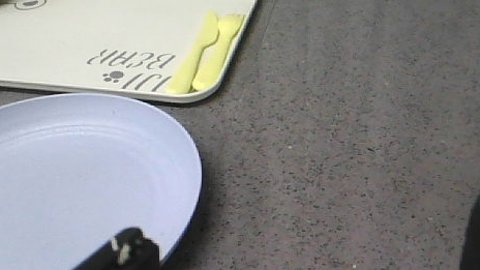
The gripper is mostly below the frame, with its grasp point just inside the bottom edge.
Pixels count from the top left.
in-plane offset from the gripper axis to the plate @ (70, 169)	left: 180 millimeters and down: 104 millimeters
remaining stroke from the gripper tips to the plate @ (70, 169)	261 millimeters
